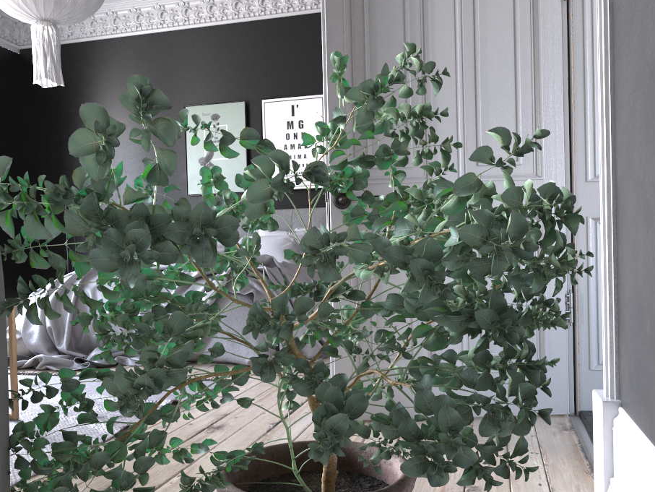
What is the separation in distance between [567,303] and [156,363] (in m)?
2.47

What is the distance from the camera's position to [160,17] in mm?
7823

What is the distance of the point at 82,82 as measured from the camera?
8144mm

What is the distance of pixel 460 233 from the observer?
0.68 metres

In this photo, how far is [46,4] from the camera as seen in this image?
152 inches

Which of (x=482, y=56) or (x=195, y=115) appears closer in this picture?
(x=195, y=115)

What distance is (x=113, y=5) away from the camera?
7925 mm

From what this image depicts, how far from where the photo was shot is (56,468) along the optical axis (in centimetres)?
105

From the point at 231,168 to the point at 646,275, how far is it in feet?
21.5

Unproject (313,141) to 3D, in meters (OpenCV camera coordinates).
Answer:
(-0.03, -0.19, 1.16)

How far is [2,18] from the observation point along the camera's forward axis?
26.3ft

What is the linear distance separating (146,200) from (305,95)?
630 centimetres

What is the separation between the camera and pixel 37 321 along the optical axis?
0.76 metres

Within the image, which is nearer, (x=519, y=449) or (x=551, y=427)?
(x=519, y=449)

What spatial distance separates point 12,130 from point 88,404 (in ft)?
26.8

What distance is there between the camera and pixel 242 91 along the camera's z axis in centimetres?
761

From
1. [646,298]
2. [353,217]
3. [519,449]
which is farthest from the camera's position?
[646,298]

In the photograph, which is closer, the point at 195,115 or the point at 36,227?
the point at 36,227

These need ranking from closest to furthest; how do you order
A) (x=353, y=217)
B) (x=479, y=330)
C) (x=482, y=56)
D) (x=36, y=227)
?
(x=36, y=227) < (x=479, y=330) < (x=353, y=217) < (x=482, y=56)

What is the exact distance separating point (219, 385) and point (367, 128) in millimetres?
519

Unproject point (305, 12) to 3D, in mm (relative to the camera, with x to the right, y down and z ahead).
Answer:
(-247, -2655, 7397)

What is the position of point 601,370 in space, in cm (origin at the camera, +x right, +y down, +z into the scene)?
(123, 56, 285)

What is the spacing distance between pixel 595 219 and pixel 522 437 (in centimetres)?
235
